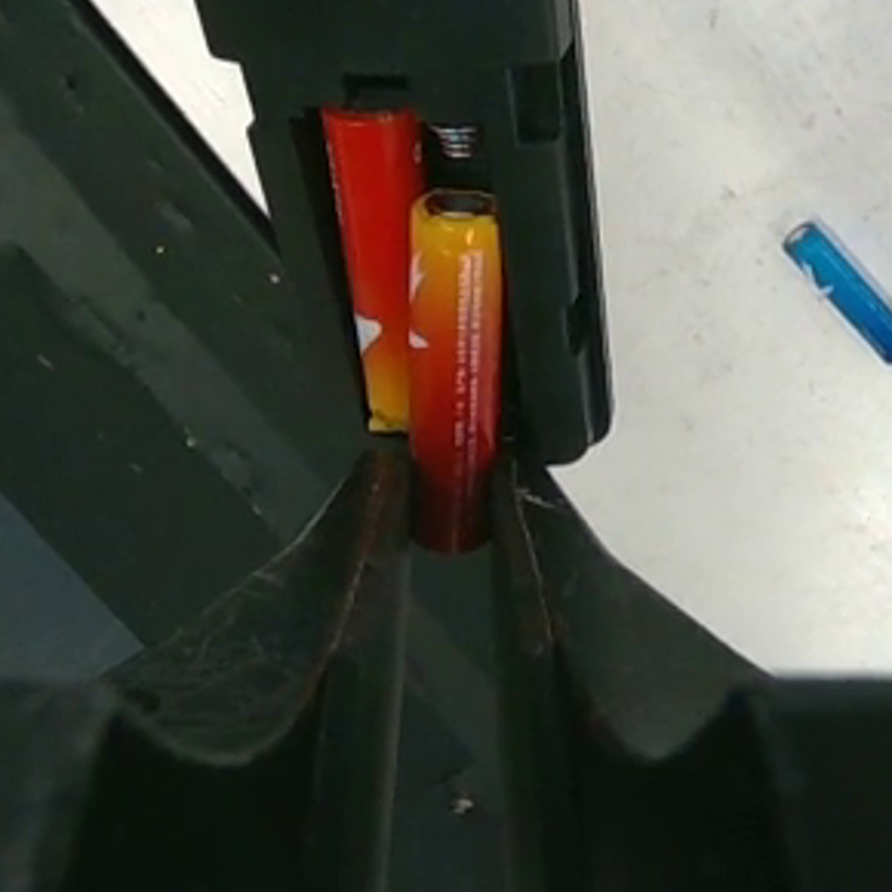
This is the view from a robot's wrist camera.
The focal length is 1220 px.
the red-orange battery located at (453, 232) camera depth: 12.8 cm.
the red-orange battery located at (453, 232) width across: 1.0 cm.
